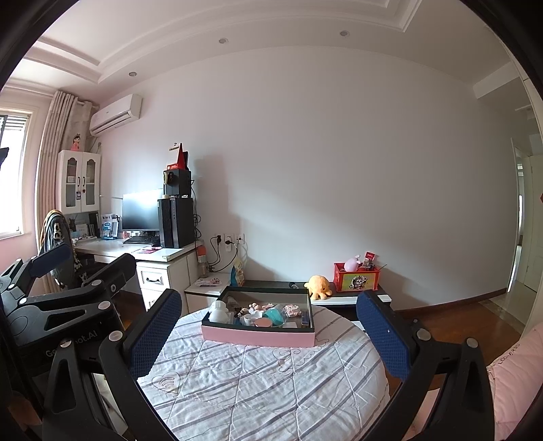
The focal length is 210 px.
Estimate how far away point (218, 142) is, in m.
1.588
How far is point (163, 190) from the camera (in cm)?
155.2
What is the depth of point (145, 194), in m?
1.575
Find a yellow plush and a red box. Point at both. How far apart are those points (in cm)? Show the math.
Yellow plush: pixel (318, 287), depth: about 132.2 cm
Red box: pixel (355, 279), depth: about 136.2 cm
Gap across the image: about 28.9 cm
Depth gap = 136.2 - 132.2 = 4.0 cm
Distance = sqrt(gap across the image^2 + depth gap^2) = sqrt(28.9^2 + 4.0^2) = 29.2 cm
